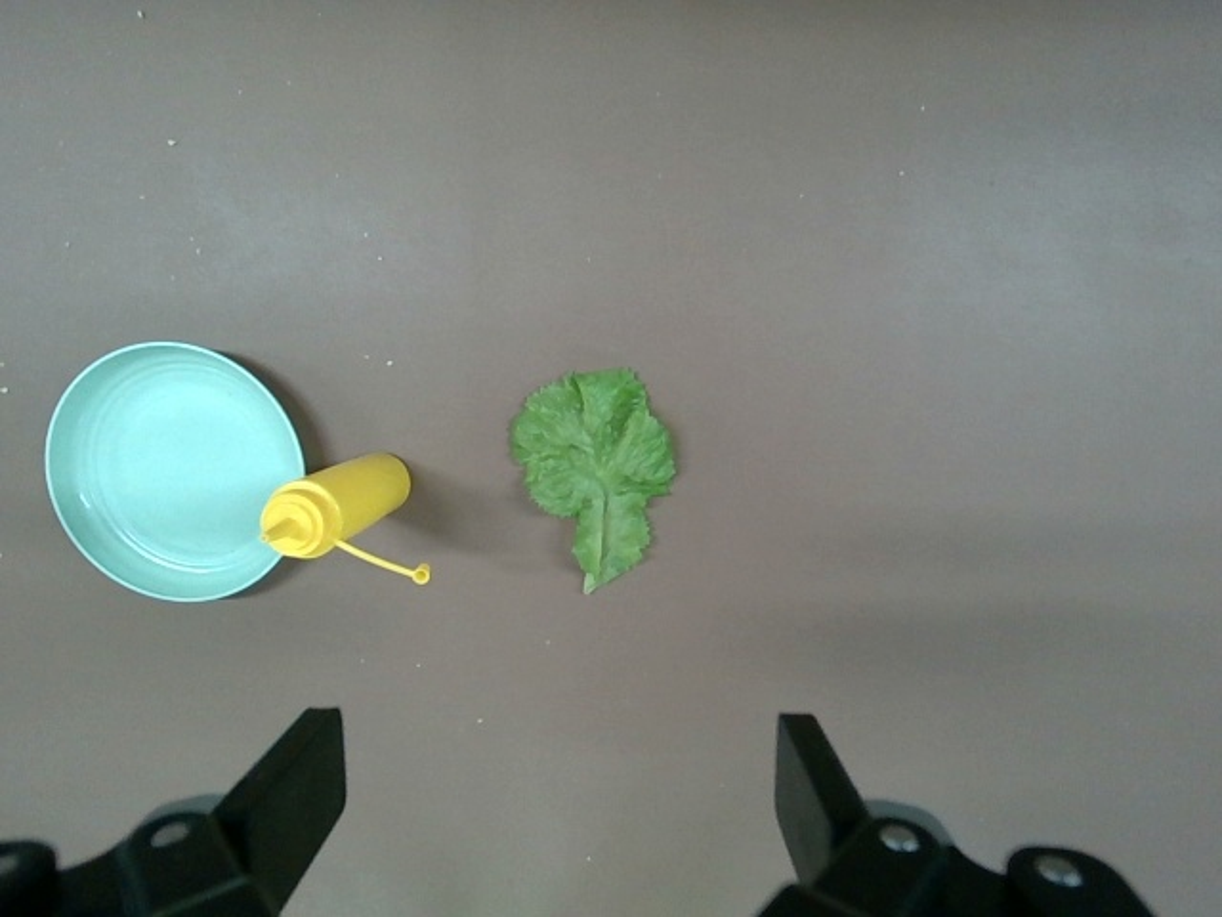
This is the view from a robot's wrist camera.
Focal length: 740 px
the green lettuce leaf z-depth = 551 mm
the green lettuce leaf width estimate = 109 mm
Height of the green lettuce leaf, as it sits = 18 mm
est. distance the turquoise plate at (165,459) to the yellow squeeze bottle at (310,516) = 226 mm
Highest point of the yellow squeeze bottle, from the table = 157 mm
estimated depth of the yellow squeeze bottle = 424 mm
